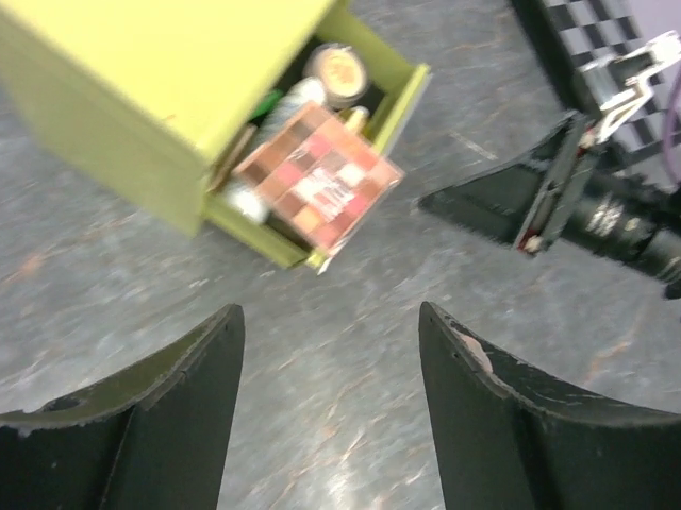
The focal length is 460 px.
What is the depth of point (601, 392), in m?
0.518
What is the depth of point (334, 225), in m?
0.377
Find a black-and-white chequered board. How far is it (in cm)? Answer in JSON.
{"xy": [596, 29], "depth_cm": 60.7}
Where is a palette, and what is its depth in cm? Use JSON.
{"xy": [317, 174], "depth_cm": 38.6}
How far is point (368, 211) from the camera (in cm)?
47.5
